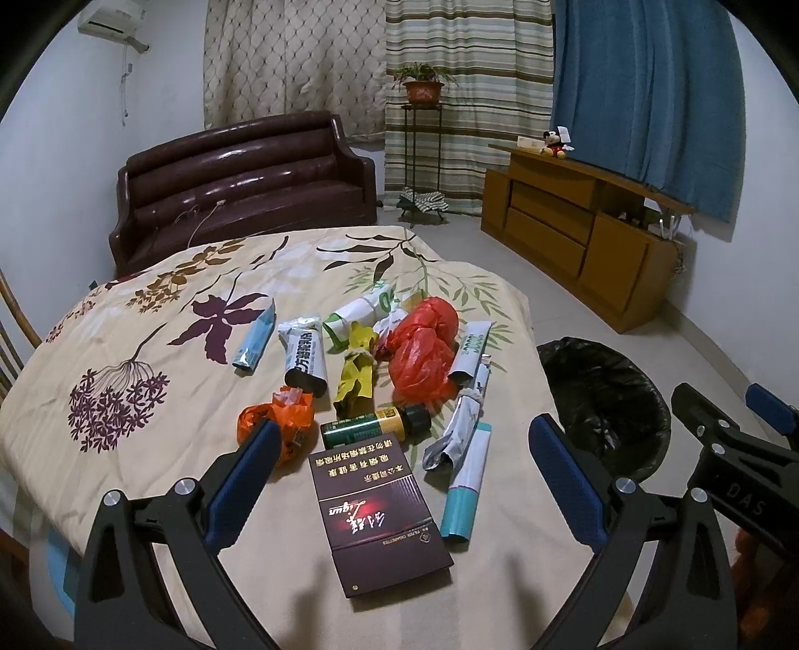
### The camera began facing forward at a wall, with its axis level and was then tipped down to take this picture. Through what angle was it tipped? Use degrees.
38°.

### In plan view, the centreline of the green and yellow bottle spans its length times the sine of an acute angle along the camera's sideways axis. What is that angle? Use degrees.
77°.

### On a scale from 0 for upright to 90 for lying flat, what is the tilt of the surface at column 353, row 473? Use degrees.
89°.

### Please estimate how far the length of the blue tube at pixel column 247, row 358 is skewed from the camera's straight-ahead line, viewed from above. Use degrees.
3°.

